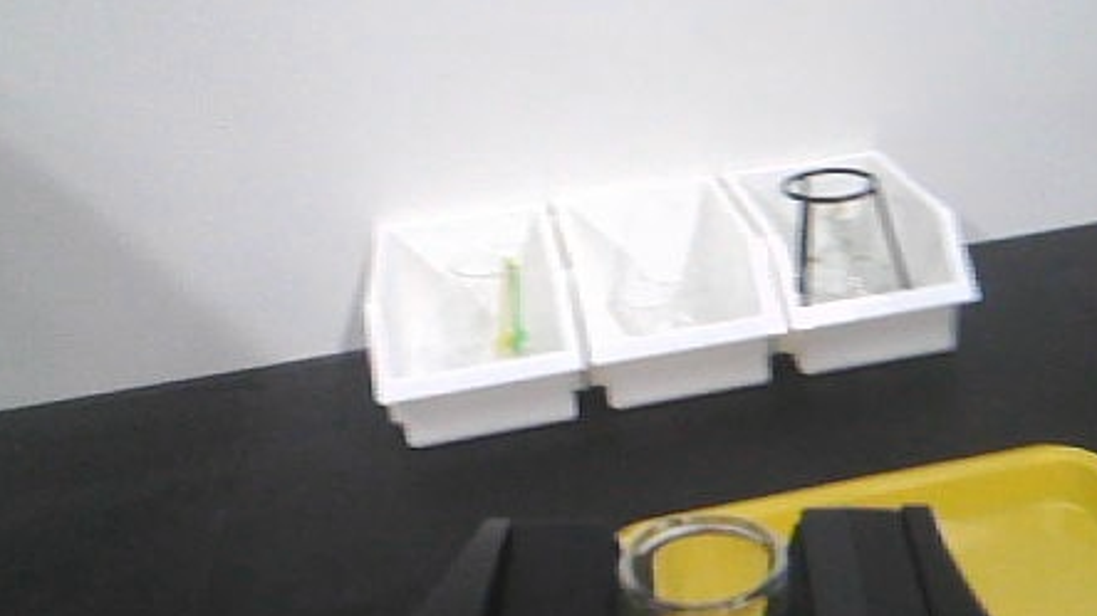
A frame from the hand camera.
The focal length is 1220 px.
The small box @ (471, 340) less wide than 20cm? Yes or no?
yes
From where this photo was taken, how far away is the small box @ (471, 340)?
1048mm
